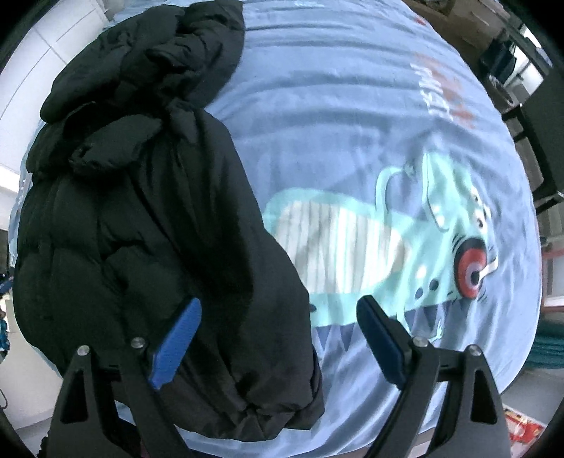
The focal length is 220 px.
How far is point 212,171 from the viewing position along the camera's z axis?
14.0cm

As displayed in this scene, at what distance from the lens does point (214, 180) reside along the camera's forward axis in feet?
0.45

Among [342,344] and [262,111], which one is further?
[262,111]

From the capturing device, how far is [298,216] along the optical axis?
0.19 metres

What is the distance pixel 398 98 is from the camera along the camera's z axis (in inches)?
8.15

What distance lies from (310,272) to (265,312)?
7.1 centimetres

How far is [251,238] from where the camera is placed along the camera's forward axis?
128mm

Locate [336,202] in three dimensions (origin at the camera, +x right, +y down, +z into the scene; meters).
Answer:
(0.052, -0.031, 0.191)

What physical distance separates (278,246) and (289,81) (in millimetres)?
215

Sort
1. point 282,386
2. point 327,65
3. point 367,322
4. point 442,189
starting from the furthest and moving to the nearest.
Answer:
point 327,65, point 442,189, point 282,386, point 367,322

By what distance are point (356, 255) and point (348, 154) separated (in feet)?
0.33

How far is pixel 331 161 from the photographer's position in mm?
197

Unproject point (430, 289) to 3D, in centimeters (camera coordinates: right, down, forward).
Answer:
(15.0, 5.2, 17.0)

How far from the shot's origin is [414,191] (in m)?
0.18

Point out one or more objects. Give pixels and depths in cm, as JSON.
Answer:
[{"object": "bedsheet", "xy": [335, 116], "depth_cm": 20.6}]

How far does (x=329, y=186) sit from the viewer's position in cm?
19.4

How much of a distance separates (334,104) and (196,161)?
0.558 feet

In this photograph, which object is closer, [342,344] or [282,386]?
[282,386]
